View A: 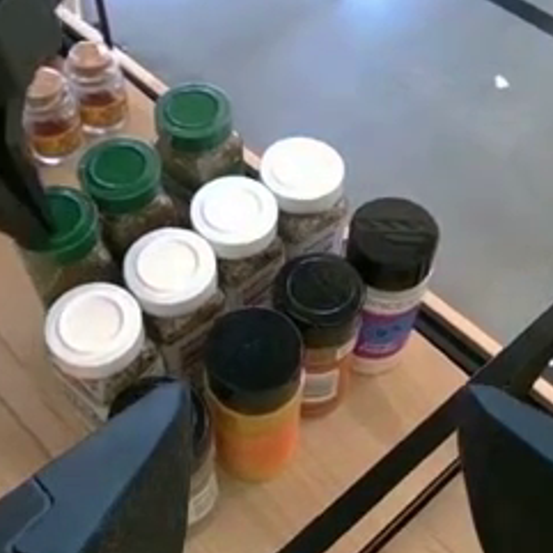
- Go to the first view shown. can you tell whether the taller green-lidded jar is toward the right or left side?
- Left
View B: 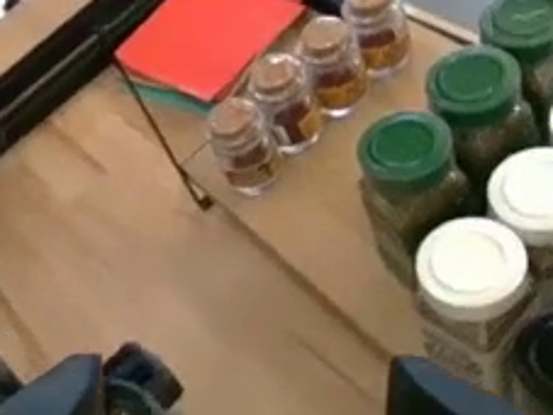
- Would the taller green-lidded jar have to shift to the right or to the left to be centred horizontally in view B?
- Left
